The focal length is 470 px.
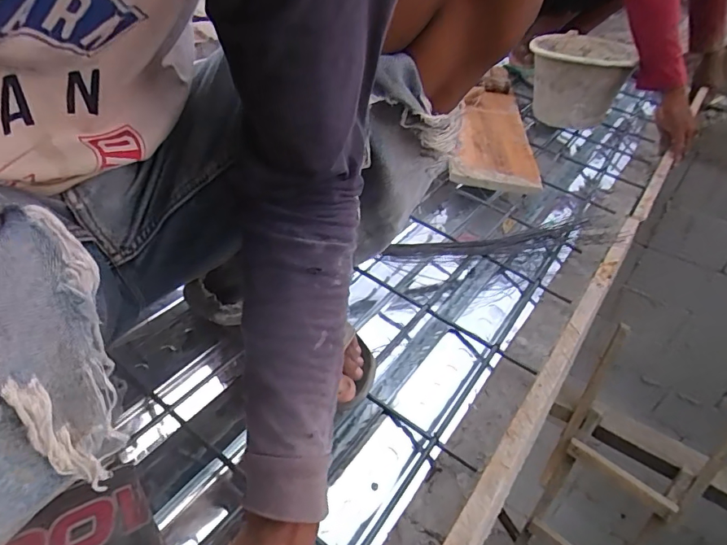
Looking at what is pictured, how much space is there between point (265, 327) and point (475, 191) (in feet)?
2.305

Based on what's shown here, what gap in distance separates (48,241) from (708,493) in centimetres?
215.3

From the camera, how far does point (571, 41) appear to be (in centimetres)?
114.3

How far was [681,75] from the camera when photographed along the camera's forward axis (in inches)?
34.39

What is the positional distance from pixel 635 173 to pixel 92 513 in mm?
1175

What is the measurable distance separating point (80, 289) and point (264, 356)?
13.9 cm

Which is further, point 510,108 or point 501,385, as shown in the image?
point 510,108

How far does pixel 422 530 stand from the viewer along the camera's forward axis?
18.12 inches

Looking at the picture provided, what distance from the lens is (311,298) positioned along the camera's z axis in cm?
32.8

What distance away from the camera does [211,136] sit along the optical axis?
39.1cm

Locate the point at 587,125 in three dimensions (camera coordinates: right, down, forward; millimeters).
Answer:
(511, -336, 1070)

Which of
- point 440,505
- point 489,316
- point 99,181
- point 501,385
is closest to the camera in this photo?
point 99,181

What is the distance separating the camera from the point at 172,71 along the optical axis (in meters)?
0.366

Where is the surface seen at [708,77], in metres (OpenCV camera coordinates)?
(0.899, -0.508, 1.221)

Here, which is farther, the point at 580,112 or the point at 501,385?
the point at 580,112

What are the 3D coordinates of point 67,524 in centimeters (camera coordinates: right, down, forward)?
(-22.1, 18.8, 35.0)

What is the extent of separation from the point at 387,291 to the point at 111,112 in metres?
0.455

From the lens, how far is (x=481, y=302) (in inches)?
26.97

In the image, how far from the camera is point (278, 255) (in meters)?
0.322

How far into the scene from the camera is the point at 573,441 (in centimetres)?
176.7

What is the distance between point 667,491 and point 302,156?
6.496 feet

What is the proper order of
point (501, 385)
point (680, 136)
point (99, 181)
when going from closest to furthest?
point (99, 181), point (501, 385), point (680, 136)

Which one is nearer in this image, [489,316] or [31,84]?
[31,84]
